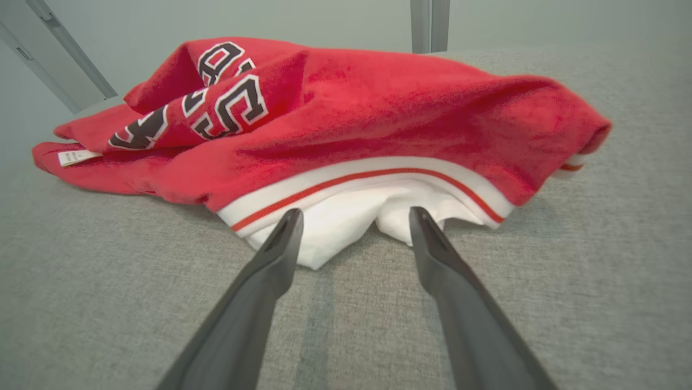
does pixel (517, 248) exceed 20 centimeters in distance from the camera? No.
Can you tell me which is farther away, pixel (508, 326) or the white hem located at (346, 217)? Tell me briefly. Probably the white hem located at (346, 217).
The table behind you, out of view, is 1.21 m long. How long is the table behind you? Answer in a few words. 1.21 m long
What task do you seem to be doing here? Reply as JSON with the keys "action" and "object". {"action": "grasp or handle", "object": "red garment"}
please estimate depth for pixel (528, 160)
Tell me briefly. Around 10.1 centimeters.
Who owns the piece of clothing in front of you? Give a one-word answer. Unknown
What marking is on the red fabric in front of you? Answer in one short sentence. It has large black letters outlined in white.
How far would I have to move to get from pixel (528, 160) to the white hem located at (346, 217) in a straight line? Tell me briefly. Just about 7.7 centimeters.
